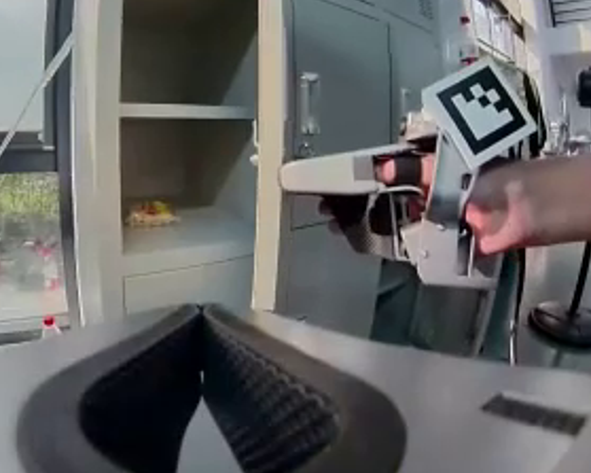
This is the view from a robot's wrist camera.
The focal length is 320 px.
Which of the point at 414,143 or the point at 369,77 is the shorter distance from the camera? point at 414,143
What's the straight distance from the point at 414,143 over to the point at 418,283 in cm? 85.2
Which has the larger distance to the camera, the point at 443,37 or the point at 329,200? point at 443,37
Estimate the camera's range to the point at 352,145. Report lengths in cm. 63.3
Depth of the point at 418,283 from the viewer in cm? 102.1
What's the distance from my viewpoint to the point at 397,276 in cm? 102.3
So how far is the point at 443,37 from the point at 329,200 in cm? 85.8
